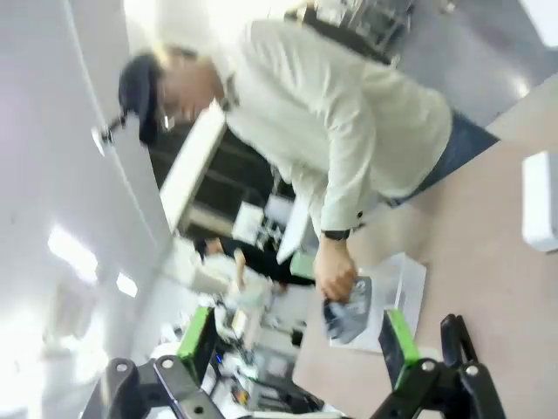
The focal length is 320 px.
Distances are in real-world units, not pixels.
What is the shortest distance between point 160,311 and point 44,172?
380.1 cm

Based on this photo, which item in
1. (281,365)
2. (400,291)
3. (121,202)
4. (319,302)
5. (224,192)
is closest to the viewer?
(400,291)

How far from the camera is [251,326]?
2.38 m

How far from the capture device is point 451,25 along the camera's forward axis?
7.881ft

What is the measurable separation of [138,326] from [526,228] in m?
5.56

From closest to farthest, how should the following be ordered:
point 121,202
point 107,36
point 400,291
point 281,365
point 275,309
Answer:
1. point 400,291
2. point 107,36
3. point 281,365
4. point 121,202
5. point 275,309

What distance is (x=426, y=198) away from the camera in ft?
2.45

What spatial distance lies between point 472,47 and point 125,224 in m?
3.96

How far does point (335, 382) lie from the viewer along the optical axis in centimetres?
82.7

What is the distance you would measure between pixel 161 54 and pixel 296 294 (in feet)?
12.83

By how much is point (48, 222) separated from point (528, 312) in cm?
259.7

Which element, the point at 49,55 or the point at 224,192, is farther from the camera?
the point at 224,192

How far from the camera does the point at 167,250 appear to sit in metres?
5.30

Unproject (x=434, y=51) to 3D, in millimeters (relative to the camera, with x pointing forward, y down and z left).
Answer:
(2679, -1711, -1607)

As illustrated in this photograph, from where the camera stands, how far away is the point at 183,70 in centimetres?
71.0

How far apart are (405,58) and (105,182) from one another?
3.71m

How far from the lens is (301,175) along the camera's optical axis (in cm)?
92.8

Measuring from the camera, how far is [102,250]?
295.4 centimetres

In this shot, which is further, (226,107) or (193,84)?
(226,107)

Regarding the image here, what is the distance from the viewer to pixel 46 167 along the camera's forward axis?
171.6 cm

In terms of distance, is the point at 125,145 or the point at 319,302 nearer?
the point at 319,302

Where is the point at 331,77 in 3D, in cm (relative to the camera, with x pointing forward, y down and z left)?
(60.2, -28.7, -10.7)

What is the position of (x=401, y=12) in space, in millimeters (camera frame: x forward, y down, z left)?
(3482, -2805, -1680)
